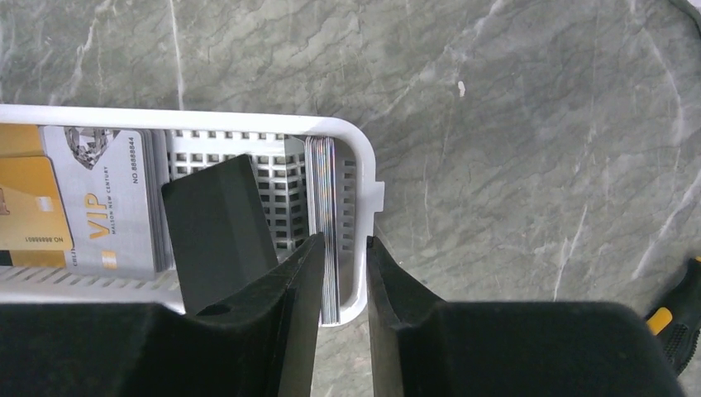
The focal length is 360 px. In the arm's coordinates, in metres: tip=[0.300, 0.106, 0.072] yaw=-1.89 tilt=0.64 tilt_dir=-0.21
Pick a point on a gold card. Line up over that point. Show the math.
Gold card: at (35, 231)
Spot straight below the gripper: (351, 218)
Gap right in the picture: about -0.182 m
Gap up in the picture: about -0.014 m
Picture right, in the arm's axes = (cos(yaw), sin(yaw)) = (cos(-1.89), sin(-1.89)) = (-0.314, -0.949)
Picture up, in the arm's axes = (-sin(yaw), cos(yaw)) = (0.949, -0.314)
Move = gap right * picture right + gap up * picture up = -0.182 * (-0.314, -0.949) + (-0.014) * (0.949, -0.314) = (0.044, 0.177) m
New position = tip + move = (0.300, 0.106) + (0.044, 0.177) = (0.344, 0.283) m
Length of the move = sqrt(0.044^2 + 0.177^2) = 0.182 m
Lined up already (within 0.02 m)? 0.182 >= 0.02, so no
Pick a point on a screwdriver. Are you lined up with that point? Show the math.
Screwdriver: at (675, 318)
Spot straight below the gripper: (351, 218)
Gap right in the picture: about 0.184 m
Gap up in the picture: about -0.062 m
Picture right, in the arm's axes = (cos(yaw), sin(yaw)) = (cos(-1.89), sin(-1.89)) = (-0.314, -0.949)
Picture up, in the arm's axes = (-sin(yaw), cos(yaw)) = (0.949, -0.314)
Move = gap right * picture right + gap up * picture up = 0.184 * (-0.314, -0.949) + (-0.062) * (0.949, -0.314) = (-0.117, -0.155) m
New position = tip + move = (0.300, 0.106) + (-0.117, -0.155) = (0.183, -0.049) m
Length of the move = sqrt((-0.117)^2 + (-0.155)^2) = 0.194 m
Lined up (within 0.02 m)? 0.194 >= 0.02, so no
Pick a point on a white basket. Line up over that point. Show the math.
White basket: at (30, 284)
Spot straight below the gripper: (351, 218)
Gap right in the picture: about -0.180 m
Gap up in the picture: about -0.042 m
Picture right, in the arm's axes = (cos(yaw), sin(yaw)) = (cos(-1.89), sin(-1.89)) = (-0.314, -0.949)
Picture up, in the arm's axes = (-sin(yaw), cos(yaw)) = (0.949, -0.314)
Move = gap right * picture right + gap up * picture up = -0.180 * (-0.314, -0.949) + (-0.042) * (0.949, -0.314) = (0.017, 0.184) m
New position = tip + move = (0.300, 0.106) + (0.017, 0.184) = (0.317, 0.290) m
Length of the move = sqrt(0.017^2 + 0.184^2) = 0.185 m
Lined up already (within 0.02 m)? 0.185 >= 0.02, so no
